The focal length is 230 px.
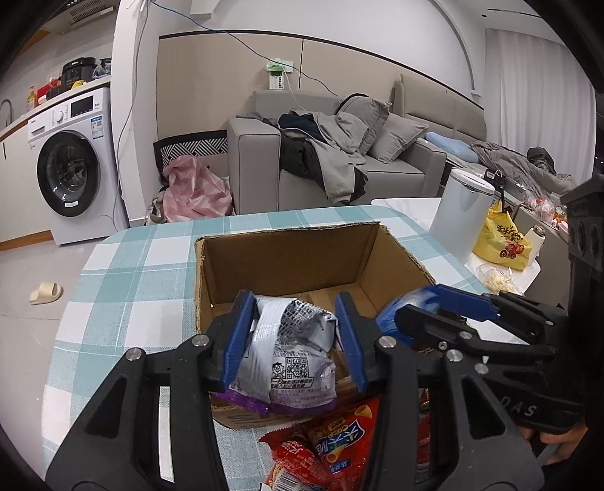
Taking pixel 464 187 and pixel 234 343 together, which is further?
pixel 464 187

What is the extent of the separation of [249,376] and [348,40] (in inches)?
114.92

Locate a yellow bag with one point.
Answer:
(504,242)

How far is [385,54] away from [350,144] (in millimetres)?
1625

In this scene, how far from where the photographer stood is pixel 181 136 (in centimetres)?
192.1

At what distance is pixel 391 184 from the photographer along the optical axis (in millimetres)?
1725

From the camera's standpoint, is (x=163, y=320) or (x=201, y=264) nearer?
(x=201, y=264)

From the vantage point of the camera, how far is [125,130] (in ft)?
3.66

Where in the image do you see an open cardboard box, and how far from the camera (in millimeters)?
(287,253), 305 millimeters

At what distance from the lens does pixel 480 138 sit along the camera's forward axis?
2.81 meters

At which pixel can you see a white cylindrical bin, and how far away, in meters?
(461, 212), 0.581 meters

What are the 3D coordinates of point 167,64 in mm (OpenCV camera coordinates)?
(-1245, -1674, 1526)

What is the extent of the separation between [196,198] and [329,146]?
1.20 metres

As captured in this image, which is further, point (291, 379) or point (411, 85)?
point (411, 85)

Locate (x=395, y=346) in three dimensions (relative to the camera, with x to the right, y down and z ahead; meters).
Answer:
(0.034, 0.038, 0.069)

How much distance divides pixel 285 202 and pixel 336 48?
1918mm

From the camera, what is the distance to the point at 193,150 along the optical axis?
2018 millimetres

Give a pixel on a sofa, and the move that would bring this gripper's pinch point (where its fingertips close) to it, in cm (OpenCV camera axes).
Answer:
[393, 179], offset (77.6, -48.9, 157.2)

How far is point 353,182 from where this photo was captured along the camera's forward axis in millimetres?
1544

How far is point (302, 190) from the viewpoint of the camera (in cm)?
156.1

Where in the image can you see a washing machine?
(72,166)

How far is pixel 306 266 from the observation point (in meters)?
0.33
